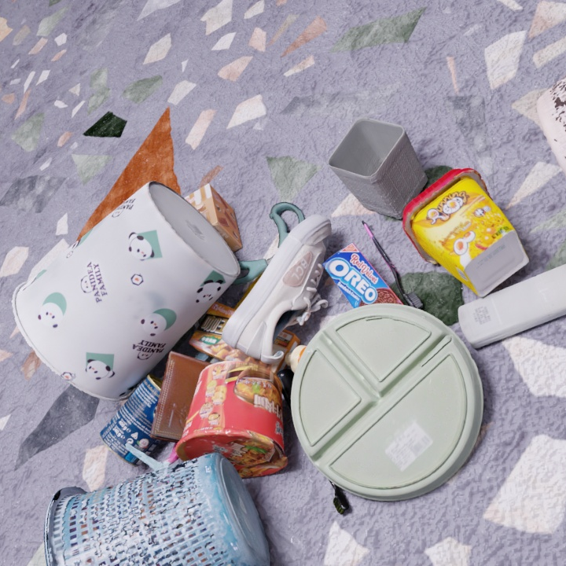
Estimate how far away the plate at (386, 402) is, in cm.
83.6
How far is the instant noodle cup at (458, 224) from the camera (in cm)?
89.0
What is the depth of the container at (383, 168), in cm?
101.9
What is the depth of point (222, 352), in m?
1.017
